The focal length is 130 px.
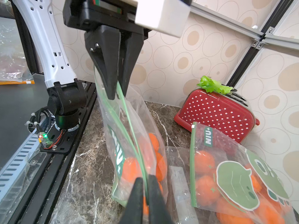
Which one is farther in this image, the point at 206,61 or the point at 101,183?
the point at 206,61

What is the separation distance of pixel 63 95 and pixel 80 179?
198 millimetres

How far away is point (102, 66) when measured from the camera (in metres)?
0.168

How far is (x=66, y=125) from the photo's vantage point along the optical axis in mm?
368

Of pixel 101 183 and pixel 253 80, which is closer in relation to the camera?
pixel 101 183

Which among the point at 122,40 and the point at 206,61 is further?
the point at 206,61

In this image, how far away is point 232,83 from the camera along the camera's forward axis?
2.432ft

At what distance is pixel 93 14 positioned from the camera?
0.119 m

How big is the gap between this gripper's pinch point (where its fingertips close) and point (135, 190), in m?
0.029

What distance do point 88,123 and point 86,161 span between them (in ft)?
0.462

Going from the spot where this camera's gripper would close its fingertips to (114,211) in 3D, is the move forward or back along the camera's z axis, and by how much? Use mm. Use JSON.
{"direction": "back", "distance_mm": 34}

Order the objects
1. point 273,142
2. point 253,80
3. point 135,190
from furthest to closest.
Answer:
point 253,80 → point 273,142 → point 135,190

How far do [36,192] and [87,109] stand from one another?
282 mm

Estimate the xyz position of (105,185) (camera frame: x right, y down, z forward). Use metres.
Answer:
(-0.111, 0.170, 0.310)

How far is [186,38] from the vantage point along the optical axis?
593mm

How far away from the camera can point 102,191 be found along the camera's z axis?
0.977ft

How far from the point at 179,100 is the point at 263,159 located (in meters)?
0.467

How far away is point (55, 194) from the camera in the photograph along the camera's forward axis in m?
0.268

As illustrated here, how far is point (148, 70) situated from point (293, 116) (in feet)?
2.039

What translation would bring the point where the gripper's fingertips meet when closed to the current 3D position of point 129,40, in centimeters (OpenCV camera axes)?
(-2.3, -13.1, 5.6)

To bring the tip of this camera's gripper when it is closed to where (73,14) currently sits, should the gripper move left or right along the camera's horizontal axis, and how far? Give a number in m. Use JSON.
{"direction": "left", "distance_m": 0.078}

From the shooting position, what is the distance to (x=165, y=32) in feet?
0.308

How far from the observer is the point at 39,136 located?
32.6cm

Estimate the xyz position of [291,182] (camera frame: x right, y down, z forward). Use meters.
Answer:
(0.522, 0.242, 0.479)

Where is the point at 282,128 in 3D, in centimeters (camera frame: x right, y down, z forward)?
(53.8, 6.3, 52.6)

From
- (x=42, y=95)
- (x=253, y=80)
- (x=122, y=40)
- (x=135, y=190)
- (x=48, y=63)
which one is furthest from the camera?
(x=253, y=80)

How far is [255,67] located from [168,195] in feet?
2.707
